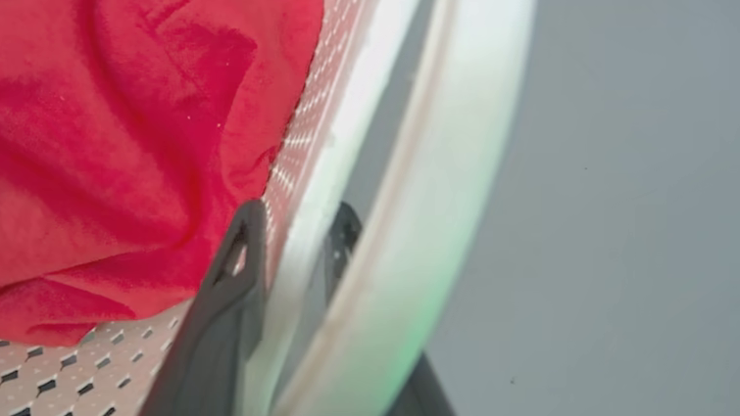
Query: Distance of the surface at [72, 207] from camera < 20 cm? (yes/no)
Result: yes
